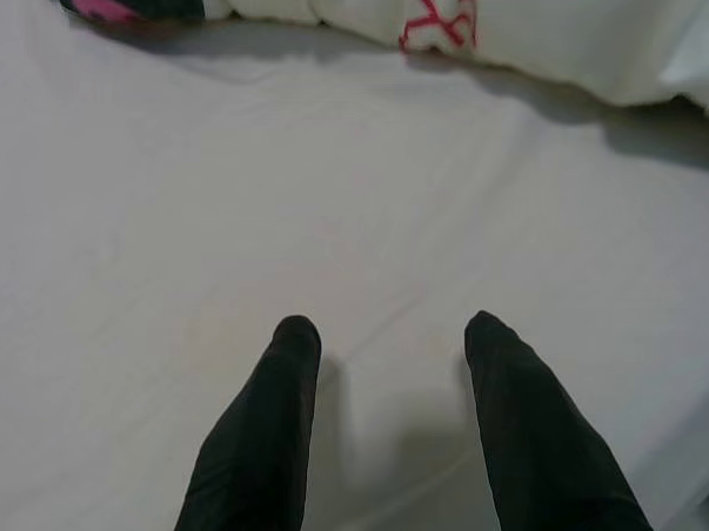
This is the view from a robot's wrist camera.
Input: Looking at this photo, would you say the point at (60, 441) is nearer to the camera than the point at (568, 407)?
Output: nope
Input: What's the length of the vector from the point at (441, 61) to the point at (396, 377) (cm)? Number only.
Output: 15.0
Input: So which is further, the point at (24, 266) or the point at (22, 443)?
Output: point at (24, 266)
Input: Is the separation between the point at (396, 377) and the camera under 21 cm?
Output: yep
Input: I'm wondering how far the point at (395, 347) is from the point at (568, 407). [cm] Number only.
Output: 7.9
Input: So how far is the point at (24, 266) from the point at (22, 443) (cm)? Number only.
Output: 8.3
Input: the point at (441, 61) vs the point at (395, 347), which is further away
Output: point at (441, 61)
